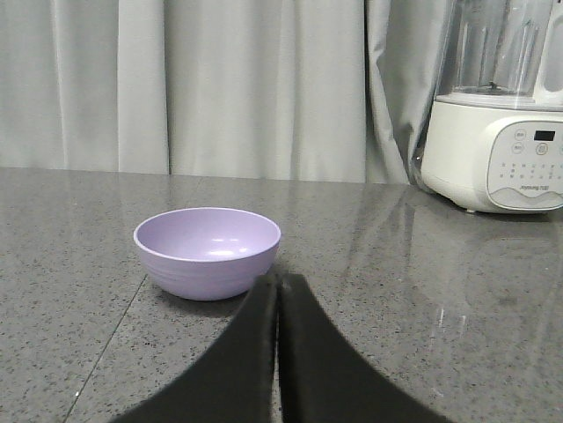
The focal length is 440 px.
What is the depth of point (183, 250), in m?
0.446
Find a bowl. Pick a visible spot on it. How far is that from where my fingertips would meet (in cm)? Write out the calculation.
Where the fingertips would meet: at (280, 307), depth ≈ 12.0 cm
Bowl: at (202, 253), depth ≈ 45.3 cm
Ahead = object depth − fingertip depth = 45.3 − 12.0 = 33.3 cm
Right of the fingertips ≈ -8.0 cm
Down from the fingertips ≈ 2.8 cm
Total distance = √(ahead² + right² + down²) = √(33.3² + (-8.0)² + 2.8²) = 34.4 cm
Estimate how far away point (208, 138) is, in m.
0.837
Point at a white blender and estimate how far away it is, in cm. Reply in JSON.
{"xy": [493, 156], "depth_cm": 63.3}
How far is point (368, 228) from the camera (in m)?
0.607
